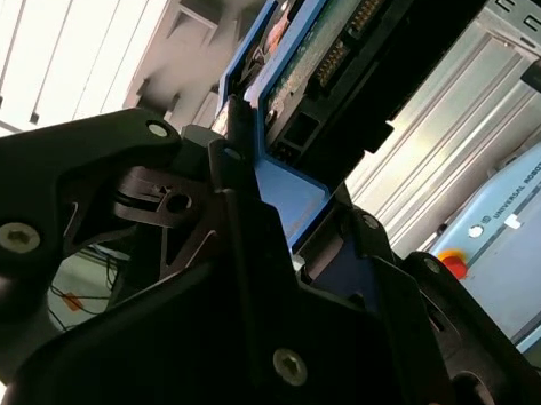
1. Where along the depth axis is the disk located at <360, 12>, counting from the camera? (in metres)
around 0.114 m
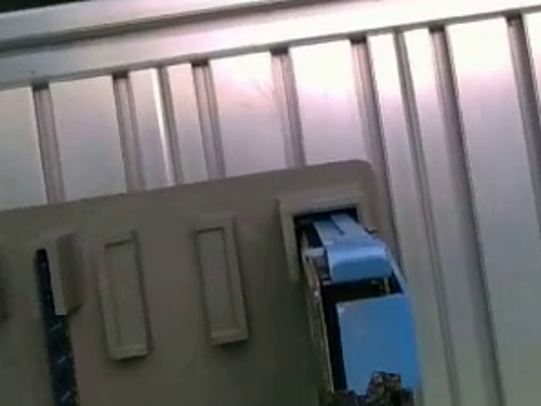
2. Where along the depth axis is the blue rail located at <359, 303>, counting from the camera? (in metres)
around 0.202 m
